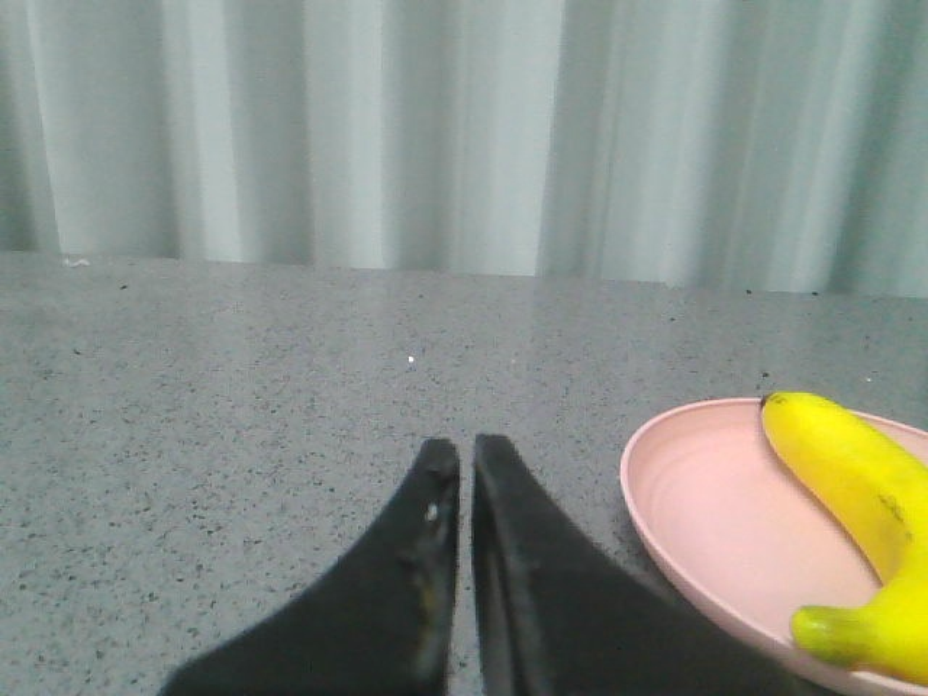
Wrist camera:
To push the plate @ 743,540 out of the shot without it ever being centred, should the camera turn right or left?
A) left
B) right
A
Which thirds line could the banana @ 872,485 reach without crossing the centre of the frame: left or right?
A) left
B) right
B
